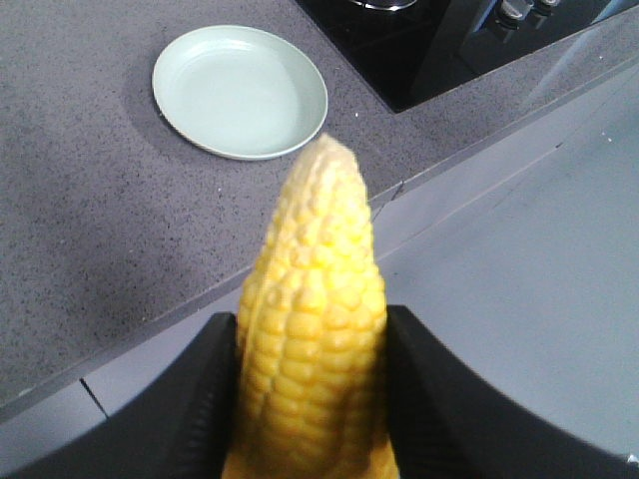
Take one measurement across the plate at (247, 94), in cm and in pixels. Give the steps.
Actual span ≈ 19.2 cm
Edge pixels: (156, 64), (324, 120)
Apparent span = √((324 - 156)² + (120 - 64)²) = 177 px
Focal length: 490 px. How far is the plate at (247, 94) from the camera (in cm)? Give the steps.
Distance from the camera = focal length · actual span / apparent span = 490 · 19.2 / 177 = 53.2 cm
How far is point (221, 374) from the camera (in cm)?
9.7
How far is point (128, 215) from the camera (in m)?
0.47
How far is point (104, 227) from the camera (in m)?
0.46
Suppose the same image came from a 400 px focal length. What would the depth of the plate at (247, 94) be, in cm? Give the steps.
Distance from the camera = focal length · actual span / apparent span = 400 · 19.2 / 177 = 43.4 cm
